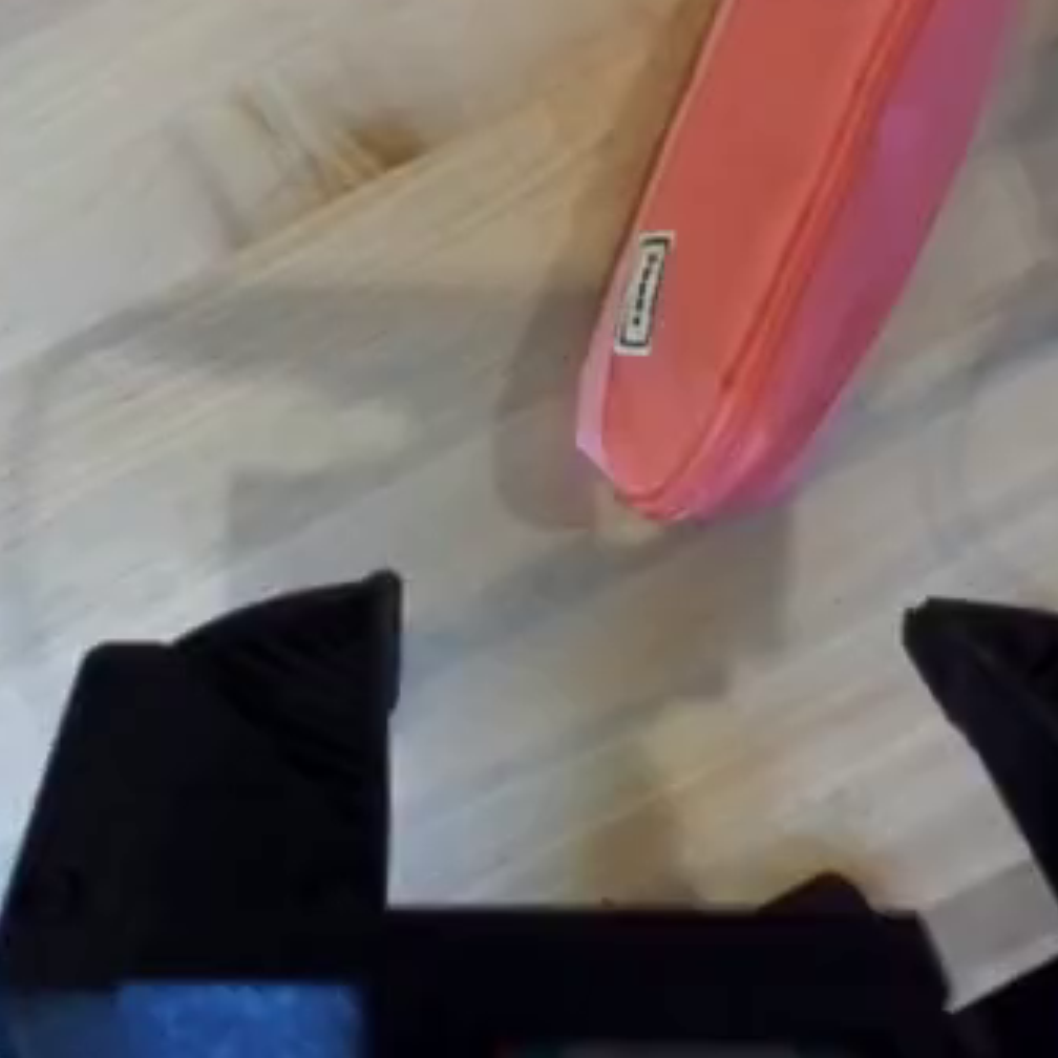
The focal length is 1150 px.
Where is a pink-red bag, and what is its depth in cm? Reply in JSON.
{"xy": [829, 114], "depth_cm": 29.4}
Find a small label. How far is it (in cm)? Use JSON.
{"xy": [653, 247], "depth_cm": 34.1}
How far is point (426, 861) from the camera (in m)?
0.406
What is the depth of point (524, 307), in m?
0.381
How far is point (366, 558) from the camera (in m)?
0.389
